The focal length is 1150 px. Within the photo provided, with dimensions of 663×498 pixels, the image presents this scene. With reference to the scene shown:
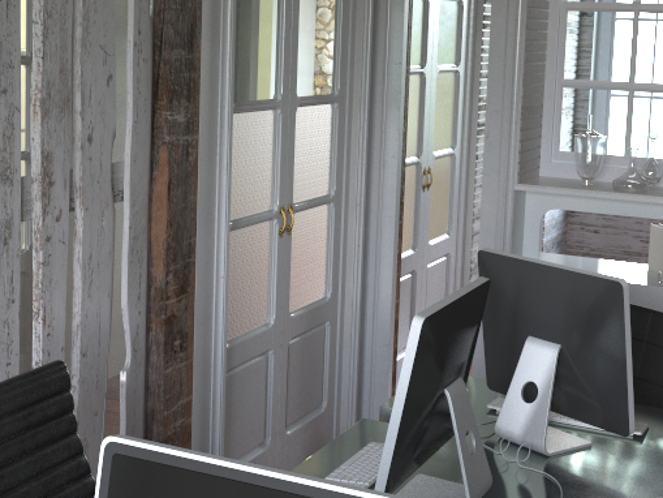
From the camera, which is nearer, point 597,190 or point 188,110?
point 188,110

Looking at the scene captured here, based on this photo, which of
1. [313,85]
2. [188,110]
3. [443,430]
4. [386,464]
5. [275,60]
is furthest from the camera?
[313,85]

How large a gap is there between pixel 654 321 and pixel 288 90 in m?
1.54

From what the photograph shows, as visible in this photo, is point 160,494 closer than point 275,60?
Yes

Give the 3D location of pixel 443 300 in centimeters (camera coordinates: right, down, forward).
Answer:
(25, 11, 257)

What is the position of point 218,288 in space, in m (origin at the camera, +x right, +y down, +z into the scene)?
(-0.38, 0.13, 3.85)

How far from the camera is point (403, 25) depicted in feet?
15.7

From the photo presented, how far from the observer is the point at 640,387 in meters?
3.87

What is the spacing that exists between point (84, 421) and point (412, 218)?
8.73 feet

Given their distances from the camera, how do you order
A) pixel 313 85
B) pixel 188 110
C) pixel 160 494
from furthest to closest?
pixel 313 85, pixel 188 110, pixel 160 494

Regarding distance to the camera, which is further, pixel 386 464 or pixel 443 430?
pixel 443 430

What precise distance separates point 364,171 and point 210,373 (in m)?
1.32

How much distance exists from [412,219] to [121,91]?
62.2 inches

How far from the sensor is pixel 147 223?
354 centimetres

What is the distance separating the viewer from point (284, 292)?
443 cm

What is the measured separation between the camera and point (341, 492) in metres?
1.52

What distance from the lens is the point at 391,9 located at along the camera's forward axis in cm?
481

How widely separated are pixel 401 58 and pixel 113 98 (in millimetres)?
1839

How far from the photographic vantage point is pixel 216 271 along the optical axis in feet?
12.6

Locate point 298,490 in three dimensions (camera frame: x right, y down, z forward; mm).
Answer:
(-43, 316, 1543)

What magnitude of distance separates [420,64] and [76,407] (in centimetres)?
285

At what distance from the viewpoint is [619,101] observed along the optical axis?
15.8ft

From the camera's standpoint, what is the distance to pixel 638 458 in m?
3.04
